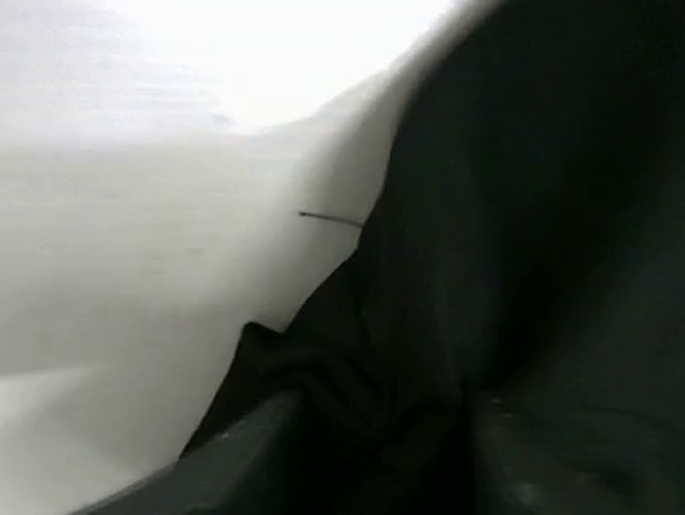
**i need the depth for the surface at <585, 498>
(Unit: meters) Leave out the unit.**
0.080

**which one is more distant the surface at <506, 482> or the surface at <615, 347>**
surface at <615, 347>

**Find the real distance, not the image one, between the surface at <169, 415> and the surface at <615, 347>. (Unit: meters) Leave out the unit.**
0.108

**For the surface at <255, 106> and the surface at <169, 415>, which is farther from the camera?**
surface at <169, 415>

**Say the depth of the surface at <239, 297>. (Unit: meters) Leave out the unit.**
0.156

**How far does the surface at <158, 67> lie from the point of view of this shot (meters)? Leave out the unit.**
0.123

**If I drew a straight line from the surface at <158, 67> to the surface at <506, 482>, how long would it be (meters)? Leave out the unit.**
0.088

